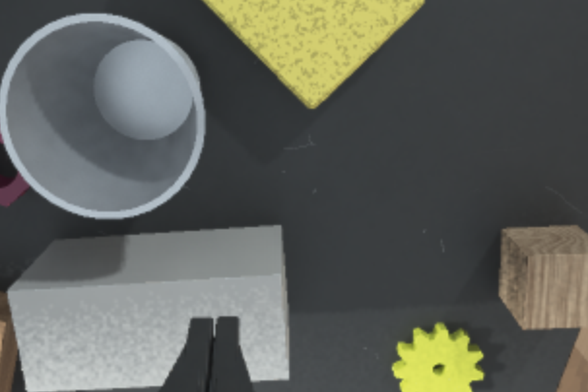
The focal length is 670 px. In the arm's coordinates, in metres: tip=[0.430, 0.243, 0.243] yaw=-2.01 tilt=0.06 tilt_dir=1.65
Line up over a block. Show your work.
Block: at (148, 305)
Spot straight below the gripper: (249, 165)
Error right in the image ≈ -0.043 m
Error up in the image ≈ -0.048 m
Image right, in the arm's axes = (cos(yaw), sin(yaw)) = (cos(-2.01), sin(-2.01)) = (-0.425, -0.905)
Image up, in the arm's axes = (-sin(yaw), cos(yaw)) = (0.905, -0.425)
Move = error right × image right + error up × image up = -0.043 × (-0.425, -0.905) + (-0.048) × (0.905, -0.425) = (-0.025, 0.059) m
Target = tip + move = (0.430, 0.243) + (-0.025, 0.059) = (0.405, 0.302) m
Distance to move = √((-0.025)² + 0.059²) = 0.064 m
Lined up already (within 0.02 m)? 0.064 ≥ 0.02, so no
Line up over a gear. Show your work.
Gear: at (443, 377)
Spot straight below the gripper: (249, 165)
Error right in the image ≈ 0.106 m
Error up in the image ≈ -0.119 m
Image right, in the arm's axes = (cos(yaw), sin(yaw)) = (cos(-2.01), sin(-2.01)) = (-0.425, -0.905)
Image up, in the arm's axes = (-sin(yaw), cos(yaw)) = (0.905, -0.425)
Move = error right × image right + error up × image up = 0.106 × (-0.425, -0.905) + (-0.119) × (0.905, -0.425) = (-0.153, -0.045) m
Target = tip + move = (0.430, 0.243) + (-0.153, -0.045) = (0.277, 0.198) m
Distance to move = √((-0.153)² + (-0.045)²) = 0.159 m
Lined up already (within 0.02 m)? 0.159 ≥ 0.02, so no
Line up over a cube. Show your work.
Cube: at (554, 276)
Spot straight below the gripper: (249, 165)
Error right in the image ≈ 0.146 m
Error up in the image ≈ -0.044 m
Image right, in the arm's axes = (cos(yaw), sin(yaw)) = (cos(-2.01), sin(-2.01)) = (-0.425, -0.905)
Image up, in the arm's axes = (-sin(yaw), cos(yaw)) = (0.905, -0.425)
Move = error right × image right + error up × image up = 0.146 × (-0.425, -0.905) + (-0.044) × (0.905, -0.425) = (-0.102, -0.113) m
Target = tip + move = (0.430, 0.243) + (-0.102, -0.113) = (0.328, 0.130) m
Distance to move = √((-0.102)² + (-0.113)²) = 0.152 m
Lined up already (within 0.02 m)? 0.152 ≥ 0.02, so no
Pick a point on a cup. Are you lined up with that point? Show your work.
Cup: at (101, 115)
Spot straight below the gripper: (249, 165)
Error right in the image ≈ -0.074 m
Error up in the image ≈ 0.027 m
Image right, in the arm's axes = (cos(yaw), sin(yaw)) = (cos(-2.01), sin(-2.01)) = (-0.425, -0.905)
Image up, in the arm's axes = (-sin(yaw), cos(yaw)) = (0.905, -0.425)
Move = error right × image right + error up × image up = -0.074 × (-0.425, -0.905) + 0.027 × (0.905, -0.425) = (0.056, 0.055) m
Target = tip + move = (0.430, 0.243) + (0.056, 0.055) = (0.486, 0.298) m
Distance to move = √(0.056² + 0.055²) = 0.078 m
Lined up (within 0.02 m)? 0.078 ≥ 0.02, so no
